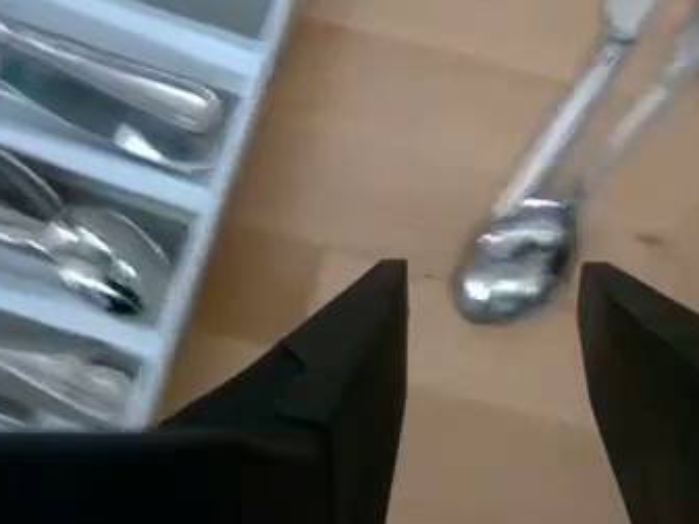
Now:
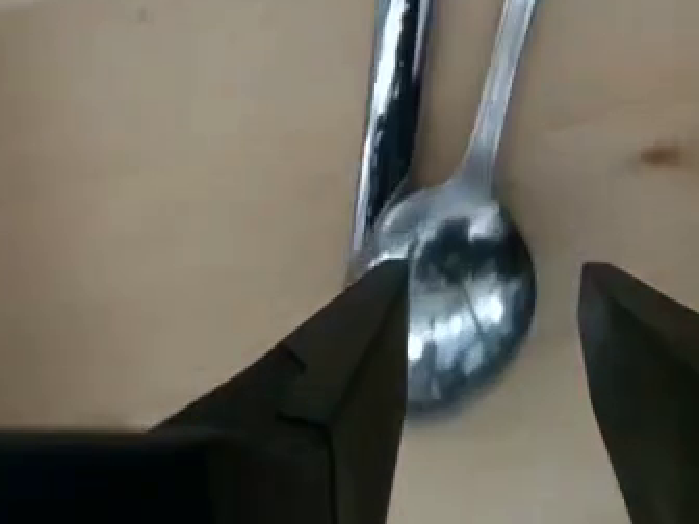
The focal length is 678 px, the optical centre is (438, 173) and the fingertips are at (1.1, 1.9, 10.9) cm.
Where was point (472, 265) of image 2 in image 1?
[534, 256]
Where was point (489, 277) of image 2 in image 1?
[538, 267]
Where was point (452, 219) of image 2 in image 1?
[534, 231]
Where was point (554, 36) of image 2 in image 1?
[622, 166]
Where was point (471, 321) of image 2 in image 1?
[515, 287]
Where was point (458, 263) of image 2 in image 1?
[527, 252]
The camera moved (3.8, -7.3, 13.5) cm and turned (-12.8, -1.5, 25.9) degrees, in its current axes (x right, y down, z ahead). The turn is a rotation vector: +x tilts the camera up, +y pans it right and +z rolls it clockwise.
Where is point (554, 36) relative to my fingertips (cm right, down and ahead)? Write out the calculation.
Same point in image 1: (622, 166)
Lens distortion: small
With the camera's turn undone = (622, 166) rotated by (12.8, 1.5, -25.9) degrees = (591, -73)
Shift in y = -73 - 36 = -109 px
Pixels from centre = -73 - 173 = -246 px
Depth = (focal length · move down - pixels from centre · move ahead) / shift = (678 · (-7.3) - (-246) · 13.5) / (-109) = (-4949.4 - (-3321)) / (-109) = -1628.4 / (-109) = 14.9 cm
Right of the camera = (x - centre x) · depth / focal length = (554 - 438) · 14.9 / 678 = 2.5 cm
Down from the camera = (y - centre y) · depth / focal length = (36 - 173) · 14.9 / 678 = -3.0 cm
From the fingertips = (right, down, depth) - fingertips = (2.5, -3.0, 14.9) - (1.1, 1.9, 10.9) = (1.4, -4.9, 4.0) cm
Between the fingers? no
